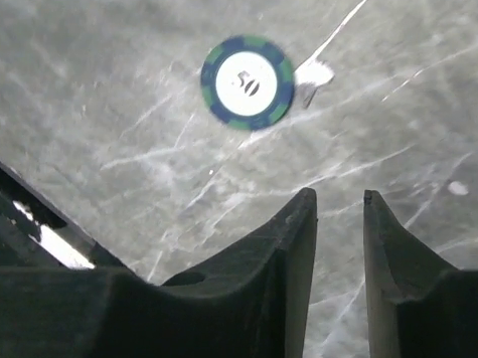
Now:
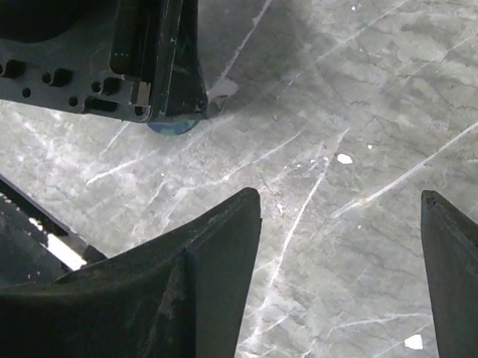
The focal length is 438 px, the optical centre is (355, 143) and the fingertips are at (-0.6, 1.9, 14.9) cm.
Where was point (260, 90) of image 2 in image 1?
[361, 84]
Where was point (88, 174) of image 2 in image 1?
[103, 156]
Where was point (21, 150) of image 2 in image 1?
[2, 109]
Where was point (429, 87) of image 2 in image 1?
out of view
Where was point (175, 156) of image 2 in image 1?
[232, 152]
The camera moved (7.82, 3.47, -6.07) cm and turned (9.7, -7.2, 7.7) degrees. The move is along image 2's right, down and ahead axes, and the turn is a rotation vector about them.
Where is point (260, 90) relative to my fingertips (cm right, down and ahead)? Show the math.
Same point in image 1: (361, 84)
Lens distortion: small
With the camera's turn undone = (361, 84) rotated by (-9.7, 7.2, -7.7) degrees = (413, 154)
Shift in x = 413 − 260 = 153 px
Pixels from centre = 413 − 355 = 58 px
Depth = (focal length × move right − pixels from centre × move ahead) / shift = (438 × 7.82 − 58 × (-6.07)) / 153 = (3425.16 − (-352.06)) / 153 = 3777.22 / 153 = 24.7 cm
Right of the camera = (x − centre x) × depth / focal length = (260 − 355) × 24.7 / 438 = -5.4 cm
Down from the camera = (y − centre y) × depth / focal length = (90 − 143) × 24.7 / 438 = -3.0 cm
Offset = (right, down, depth) − fingertips = (-5.4, -3.0, 24.7) − (-0.6, 1.9, 14.9) = (-4.8, -4.9, 9.8) cm
Between the fingers? no
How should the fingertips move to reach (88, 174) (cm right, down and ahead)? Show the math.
Same point in image 1: (103, 156)
Lens distortion: small
With the camera's turn undone = (103, 156) rotated by (-9.7, 7.2, -7.7) degrees = (175, 257)
Shift in x = 175 − 88 = 87 px
Pixels from centre = 175 − 355 = -180 px
Depth = (focal length × move right − pixels from centre × move ahead) / shift = (438 × 7.82 − (-180) × (-6.07)) / 87 = (3425.16 − 1092.6) / 87 = 2332.56 / 87 = 26.8 cm
Right of the camera ≈ -16.5 cm
Down from the camera ≈ 1.9 cm
Offset = (right, down, depth) − fingertips = (-16.5, 1.9, 26.8) − (-0.6, 1.9, 14.9) = (-15.9, 0.0, 11.9) cm
Between the fingers? no
